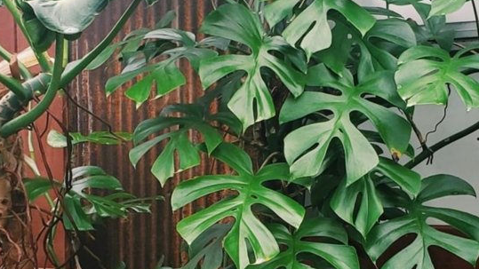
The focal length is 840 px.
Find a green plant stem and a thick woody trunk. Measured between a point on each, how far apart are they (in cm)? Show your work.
Green plant stem: pixel (46, 96), depth: about 185.8 cm
Thick woody trunk: pixel (2, 207), depth: about 204.2 cm
Gap across the image: about 29.3 cm
Depth gap = 204.2 - 185.8 = 18.4 cm
Total distance = sqrt(gap across the image^2 + depth gap^2) = sqrt(29.3^2 + 18.4^2) = 34.6 cm
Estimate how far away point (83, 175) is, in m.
2.214
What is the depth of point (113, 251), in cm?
249.6
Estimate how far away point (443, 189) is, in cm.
181.0
